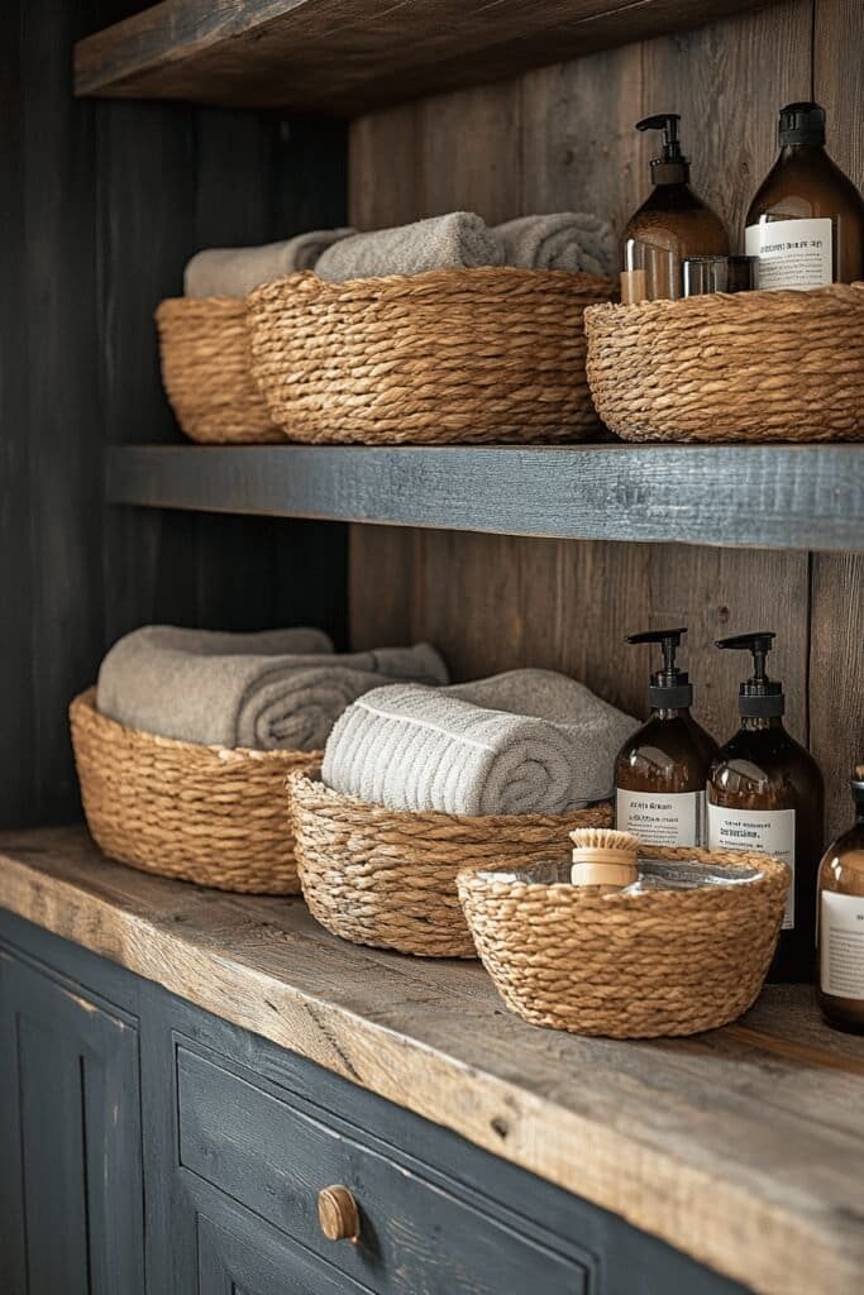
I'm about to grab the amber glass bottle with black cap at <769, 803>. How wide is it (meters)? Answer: 0.08m.
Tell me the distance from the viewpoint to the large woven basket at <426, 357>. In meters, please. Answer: 1.81m.
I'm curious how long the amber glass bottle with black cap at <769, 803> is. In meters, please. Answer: 0.23m.
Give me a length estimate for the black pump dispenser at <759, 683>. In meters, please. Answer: 0.05m.
